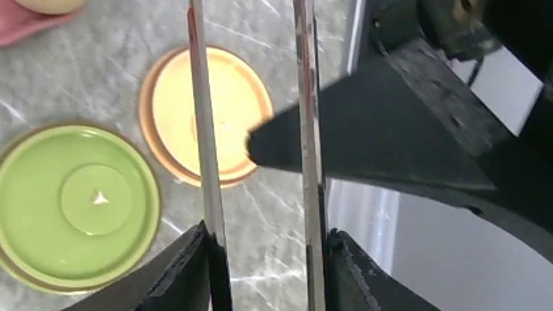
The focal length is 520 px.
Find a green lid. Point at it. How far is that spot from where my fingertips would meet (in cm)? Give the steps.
Where the fingertips would meet: at (270, 240), depth: about 14.9 cm
Green lid: at (70, 205), depth: about 33.2 cm
Forward = object depth - fingertip depth = 33.2 - 14.9 = 18.3 cm
Right of the fingertips: about -13.7 cm
Down from the fingertips: about -0.1 cm
Total distance = sqrt(forward^2 + right^2 + down^2) = sqrt(18.3^2 + (-13.7)^2 + (-0.1)^2) = 22.9 cm
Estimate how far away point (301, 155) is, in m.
0.17
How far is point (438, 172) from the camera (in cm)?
16.4
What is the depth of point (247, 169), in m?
0.41
